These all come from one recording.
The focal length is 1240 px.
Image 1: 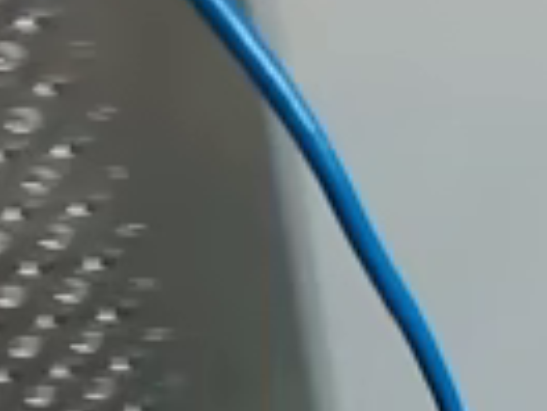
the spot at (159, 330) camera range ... 43.1 cm
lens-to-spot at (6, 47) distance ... 39.3 cm
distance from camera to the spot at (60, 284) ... 42.4 cm
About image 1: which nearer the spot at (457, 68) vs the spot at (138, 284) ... the spot at (138, 284)
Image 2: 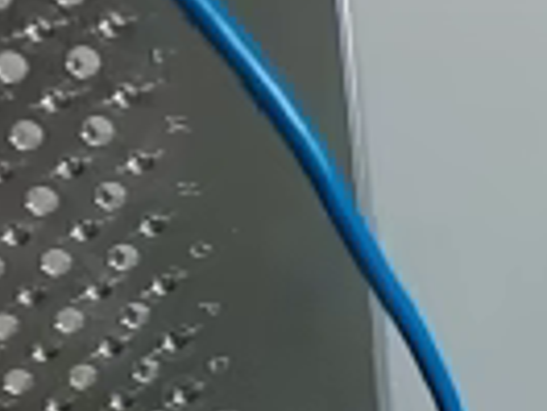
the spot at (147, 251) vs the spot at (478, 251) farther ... the spot at (478, 251)
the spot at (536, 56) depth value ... 100.7 cm
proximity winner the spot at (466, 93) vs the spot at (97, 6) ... the spot at (97, 6)
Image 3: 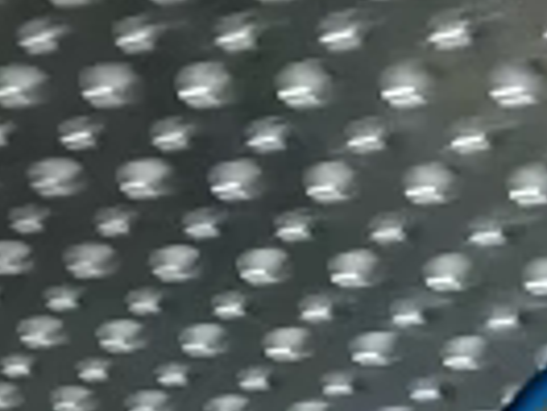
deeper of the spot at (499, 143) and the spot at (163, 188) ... the spot at (163, 188)
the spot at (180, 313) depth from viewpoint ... 27.3 cm
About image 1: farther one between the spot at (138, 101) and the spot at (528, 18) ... the spot at (528, 18)
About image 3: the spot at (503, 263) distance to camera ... 23.4 cm
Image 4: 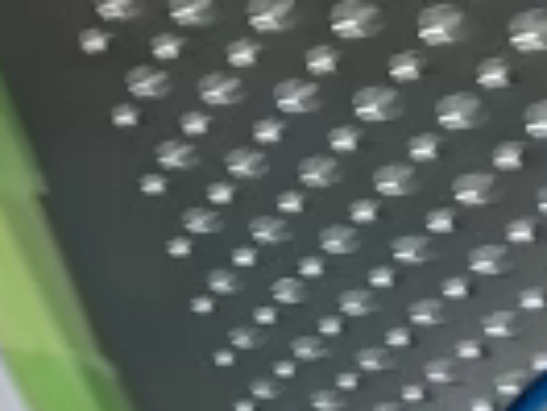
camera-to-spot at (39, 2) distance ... 30.8 cm
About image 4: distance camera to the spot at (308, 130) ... 29.0 cm
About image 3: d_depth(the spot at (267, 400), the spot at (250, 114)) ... 3.9 cm
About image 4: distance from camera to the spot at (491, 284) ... 29.0 cm
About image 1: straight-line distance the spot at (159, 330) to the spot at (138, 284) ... 1.9 cm
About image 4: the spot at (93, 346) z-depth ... 38.9 cm
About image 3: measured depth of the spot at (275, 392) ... 27.5 cm
